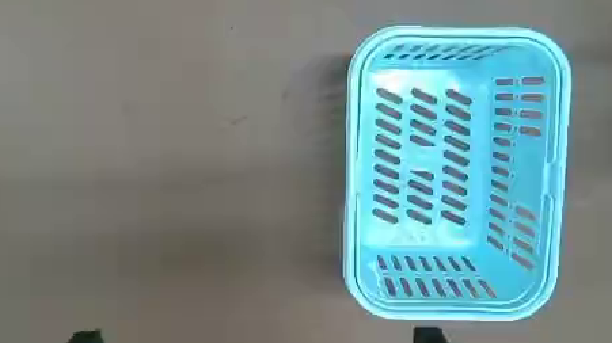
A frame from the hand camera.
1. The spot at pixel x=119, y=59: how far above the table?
0.0 inches
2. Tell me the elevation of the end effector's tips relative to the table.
19.1 inches
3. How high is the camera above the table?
24.9 inches
